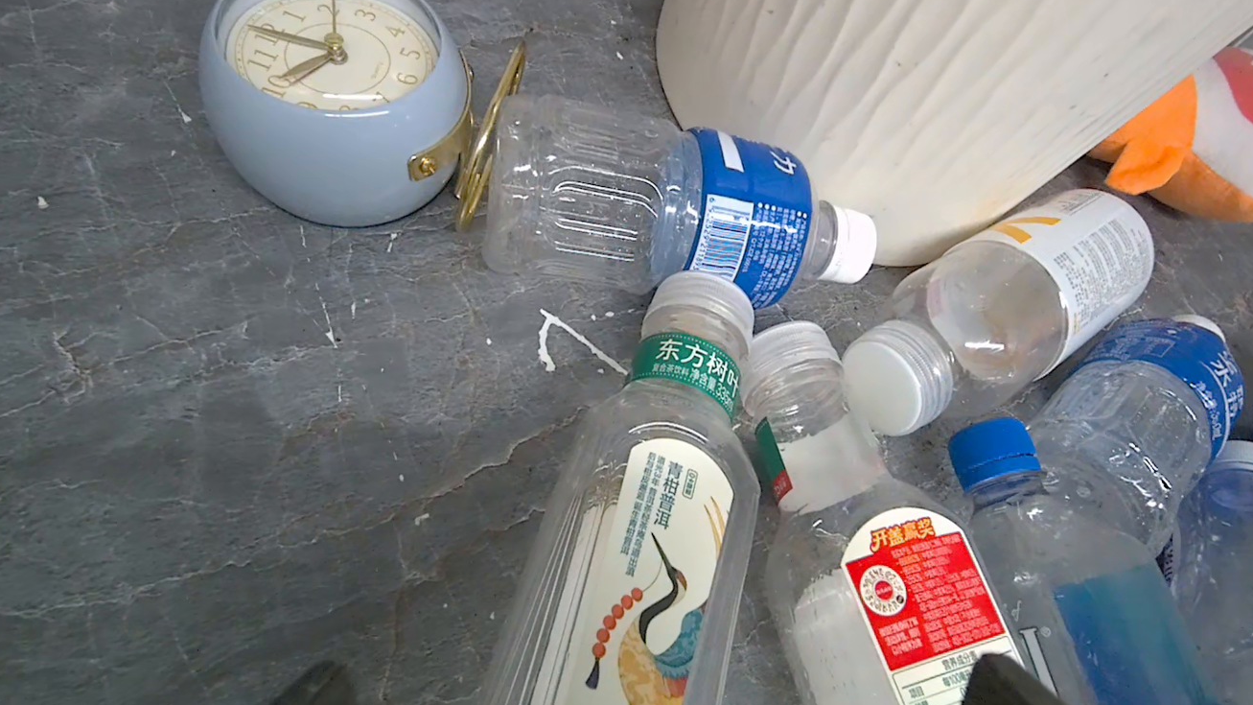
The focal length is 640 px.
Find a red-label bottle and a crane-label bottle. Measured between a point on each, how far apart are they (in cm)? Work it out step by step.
Red-label bottle: at (892, 666), depth ≈ 17.8 cm
Crane-label bottle: at (633, 587), depth ≈ 16.2 cm
Gap across the image ≈ 7.6 cm
Depth gap = 17.8 − 16.2 = 1.6 cm
Distance = √(gap across the image² + depth gap²) = √(7.6² + 1.6²) = 7.8 cm
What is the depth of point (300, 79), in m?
0.216
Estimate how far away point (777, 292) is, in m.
0.255
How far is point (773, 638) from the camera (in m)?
0.231
